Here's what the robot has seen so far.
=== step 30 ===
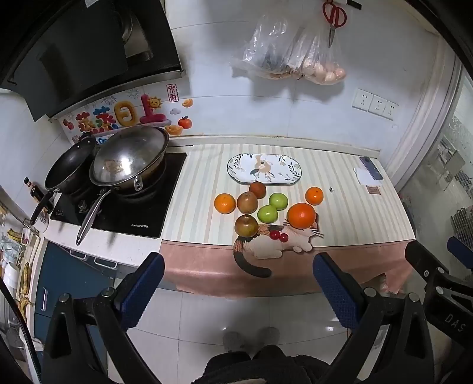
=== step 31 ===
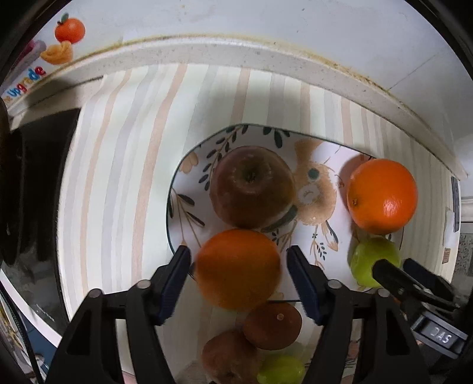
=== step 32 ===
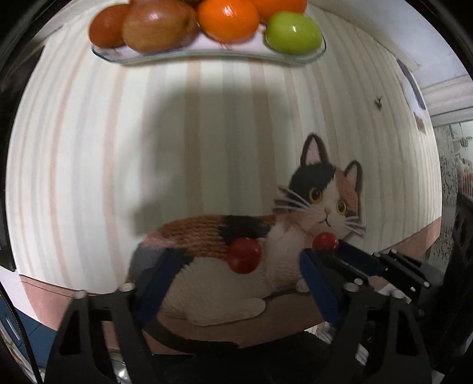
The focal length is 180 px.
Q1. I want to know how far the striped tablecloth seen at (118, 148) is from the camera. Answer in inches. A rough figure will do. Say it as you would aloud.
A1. Five inches.

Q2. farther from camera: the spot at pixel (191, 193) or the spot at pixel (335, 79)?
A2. The spot at pixel (335, 79).

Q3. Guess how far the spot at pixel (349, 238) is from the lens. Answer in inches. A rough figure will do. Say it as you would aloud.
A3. Seven inches.

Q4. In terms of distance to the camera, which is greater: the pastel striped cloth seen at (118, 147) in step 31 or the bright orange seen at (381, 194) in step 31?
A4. The pastel striped cloth.

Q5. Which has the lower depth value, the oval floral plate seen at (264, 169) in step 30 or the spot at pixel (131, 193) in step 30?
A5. The spot at pixel (131, 193) in step 30.

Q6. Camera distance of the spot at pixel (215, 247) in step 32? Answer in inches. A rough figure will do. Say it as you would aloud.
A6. Six inches.

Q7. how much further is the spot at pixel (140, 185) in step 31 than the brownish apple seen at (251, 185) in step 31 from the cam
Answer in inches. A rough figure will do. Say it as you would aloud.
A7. Two inches.

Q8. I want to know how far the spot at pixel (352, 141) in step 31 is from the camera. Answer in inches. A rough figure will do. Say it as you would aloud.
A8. Nine inches.

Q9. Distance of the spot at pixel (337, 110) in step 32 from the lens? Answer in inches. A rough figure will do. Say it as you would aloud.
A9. Seven inches.

